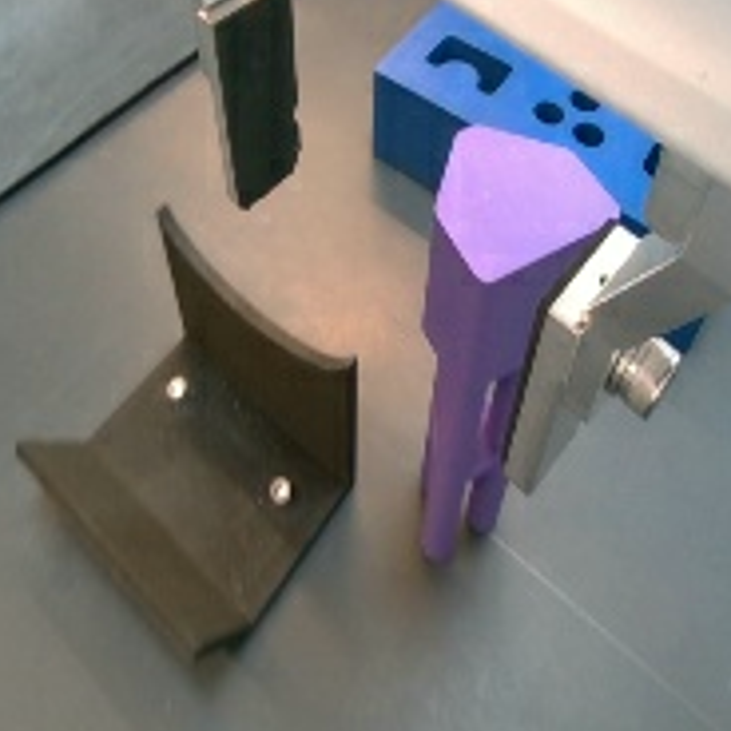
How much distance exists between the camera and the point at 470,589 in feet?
0.954

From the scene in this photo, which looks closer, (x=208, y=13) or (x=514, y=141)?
(x=208, y=13)

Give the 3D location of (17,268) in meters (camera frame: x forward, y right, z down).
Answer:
(0.387, -0.219, -0.046)

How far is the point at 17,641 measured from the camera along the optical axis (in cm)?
27.4

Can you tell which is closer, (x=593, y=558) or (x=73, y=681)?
(x=73, y=681)

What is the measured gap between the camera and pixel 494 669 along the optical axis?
273mm

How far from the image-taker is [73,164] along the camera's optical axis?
0.436 meters

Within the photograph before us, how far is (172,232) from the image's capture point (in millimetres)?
304

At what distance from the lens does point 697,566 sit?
0.299m

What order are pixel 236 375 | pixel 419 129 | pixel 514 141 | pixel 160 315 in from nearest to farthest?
pixel 514 141
pixel 236 375
pixel 160 315
pixel 419 129

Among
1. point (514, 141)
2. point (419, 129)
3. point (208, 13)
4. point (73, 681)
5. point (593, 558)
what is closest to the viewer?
point (208, 13)

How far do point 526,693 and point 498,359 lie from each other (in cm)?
13.1

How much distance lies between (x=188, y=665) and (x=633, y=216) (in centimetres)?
28.7

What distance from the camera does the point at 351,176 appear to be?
0.435m

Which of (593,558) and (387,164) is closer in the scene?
(593,558)

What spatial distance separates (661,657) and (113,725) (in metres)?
0.245

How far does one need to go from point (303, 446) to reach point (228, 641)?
87 mm

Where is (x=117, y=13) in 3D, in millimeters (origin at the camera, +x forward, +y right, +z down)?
(465, -184, -195)

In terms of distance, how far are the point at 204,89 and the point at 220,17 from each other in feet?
1.225

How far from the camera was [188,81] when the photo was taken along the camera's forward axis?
1.598ft

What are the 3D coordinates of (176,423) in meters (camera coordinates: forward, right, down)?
(0.325, -0.100, 0.023)

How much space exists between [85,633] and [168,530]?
0.050 metres

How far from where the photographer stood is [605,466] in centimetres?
32.6
